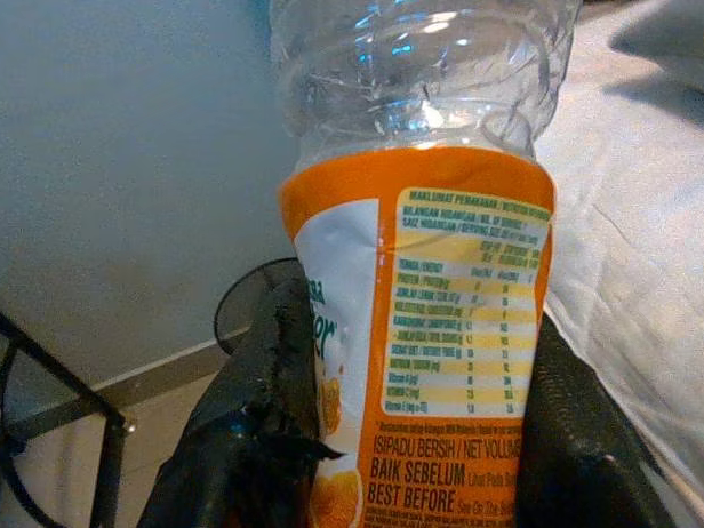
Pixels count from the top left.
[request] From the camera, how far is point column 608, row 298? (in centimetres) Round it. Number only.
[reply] 34
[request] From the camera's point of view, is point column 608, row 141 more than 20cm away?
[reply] Yes
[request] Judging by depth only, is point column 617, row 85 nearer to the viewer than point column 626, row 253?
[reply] No
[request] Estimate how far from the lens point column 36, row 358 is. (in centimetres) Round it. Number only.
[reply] 90
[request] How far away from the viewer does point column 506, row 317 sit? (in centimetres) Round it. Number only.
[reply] 6
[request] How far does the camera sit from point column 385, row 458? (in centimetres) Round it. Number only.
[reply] 6
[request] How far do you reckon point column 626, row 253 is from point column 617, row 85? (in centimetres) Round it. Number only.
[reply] 22
